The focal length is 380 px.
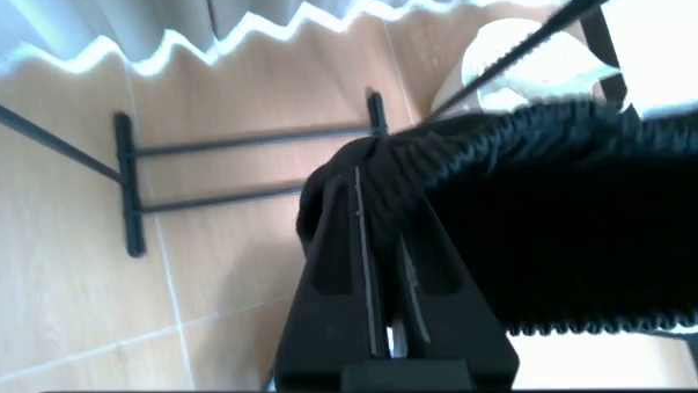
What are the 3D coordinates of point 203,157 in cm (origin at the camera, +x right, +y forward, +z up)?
(-45.7, 118.6, 12.4)

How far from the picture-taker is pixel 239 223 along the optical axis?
1.16m

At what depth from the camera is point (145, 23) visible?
1095mm

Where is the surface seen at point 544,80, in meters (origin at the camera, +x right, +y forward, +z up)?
(0.639, 1.237, 0.379)

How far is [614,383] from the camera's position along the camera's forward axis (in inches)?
52.35

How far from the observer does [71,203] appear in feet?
3.53

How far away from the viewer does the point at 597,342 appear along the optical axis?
53.04 inches

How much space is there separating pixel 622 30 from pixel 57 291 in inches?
83.34

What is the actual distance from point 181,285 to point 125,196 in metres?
0.31

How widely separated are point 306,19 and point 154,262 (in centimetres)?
95.5

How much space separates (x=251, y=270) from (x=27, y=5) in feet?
2.99

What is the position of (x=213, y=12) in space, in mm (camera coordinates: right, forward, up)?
(-393, 1092, 536)

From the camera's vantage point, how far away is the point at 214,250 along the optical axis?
1130 mm

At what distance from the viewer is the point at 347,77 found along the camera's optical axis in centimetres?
135.2

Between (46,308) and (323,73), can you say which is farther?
(323,73)

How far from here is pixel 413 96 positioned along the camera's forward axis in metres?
1.39

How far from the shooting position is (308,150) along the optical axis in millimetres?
1262

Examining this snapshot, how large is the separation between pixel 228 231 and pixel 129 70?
61.2 cm

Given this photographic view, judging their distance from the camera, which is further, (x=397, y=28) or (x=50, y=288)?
(x=397, y=28)

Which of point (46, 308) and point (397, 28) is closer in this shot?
point (46, 308)

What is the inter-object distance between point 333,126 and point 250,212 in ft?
1.32
